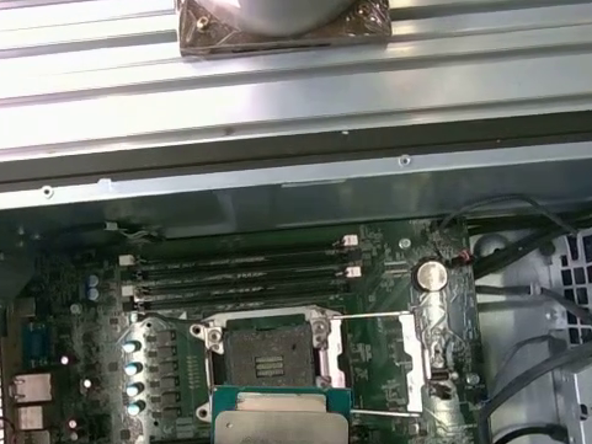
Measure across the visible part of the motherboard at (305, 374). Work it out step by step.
Actual size ≈ 30.3 cm
Edge pixels: (11, 386), (481, 367)
Size in pixels = √((481 - 11)² + (386 - 367)²) = 470 px
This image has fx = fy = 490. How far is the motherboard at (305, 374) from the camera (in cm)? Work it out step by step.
Depth = focal length · actual size / size in pixels = 490 · 30.3 / 470 = 31.6 cm
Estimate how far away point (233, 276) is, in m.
0.331
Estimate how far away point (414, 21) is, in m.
0.365
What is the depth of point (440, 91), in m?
0.352
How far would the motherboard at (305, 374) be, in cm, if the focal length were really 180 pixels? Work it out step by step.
Depth = focal length · actual size / size in pixels = 180 · 30.3 / 470 = 11.6 cm
